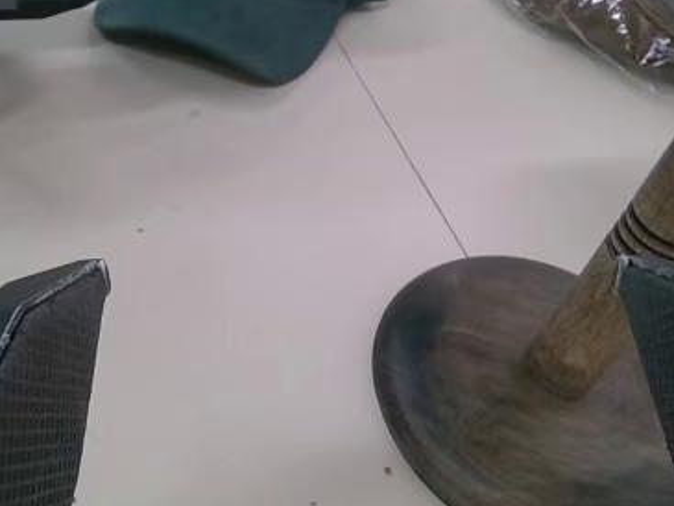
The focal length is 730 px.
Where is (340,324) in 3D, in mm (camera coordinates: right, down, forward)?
(1, 34, 353)

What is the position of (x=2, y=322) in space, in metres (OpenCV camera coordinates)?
(-0.034, 0.007, 0.071)

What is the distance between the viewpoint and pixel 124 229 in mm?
361

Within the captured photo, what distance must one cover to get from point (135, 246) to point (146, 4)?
0.179 meters

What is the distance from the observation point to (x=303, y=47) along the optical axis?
488 mm

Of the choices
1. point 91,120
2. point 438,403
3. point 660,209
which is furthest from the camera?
point 91,120

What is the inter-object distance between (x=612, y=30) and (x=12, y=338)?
0.566m

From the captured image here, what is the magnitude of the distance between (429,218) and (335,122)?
0.094 m

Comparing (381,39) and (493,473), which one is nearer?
(493,473)

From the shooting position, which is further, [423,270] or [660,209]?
[423,270]

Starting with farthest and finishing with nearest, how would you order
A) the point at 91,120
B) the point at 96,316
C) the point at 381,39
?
the point at 381,39 → the point at 91,120 → the point at 96,316

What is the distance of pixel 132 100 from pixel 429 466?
27.7 centimetres

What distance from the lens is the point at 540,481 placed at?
12.10 inches

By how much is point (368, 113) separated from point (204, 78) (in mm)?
110

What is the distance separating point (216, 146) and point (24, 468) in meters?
0.365

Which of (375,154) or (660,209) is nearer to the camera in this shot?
(660,209)

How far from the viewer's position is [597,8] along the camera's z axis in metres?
0.558

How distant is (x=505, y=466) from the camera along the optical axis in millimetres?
308

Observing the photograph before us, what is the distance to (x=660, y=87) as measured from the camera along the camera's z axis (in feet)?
1.907

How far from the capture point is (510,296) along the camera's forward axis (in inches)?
14.74

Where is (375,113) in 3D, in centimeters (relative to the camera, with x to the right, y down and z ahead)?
(2.5, -9.2, 48.3)

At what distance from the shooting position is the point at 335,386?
0.327 meters

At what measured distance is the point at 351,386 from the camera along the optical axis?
1.081 feet
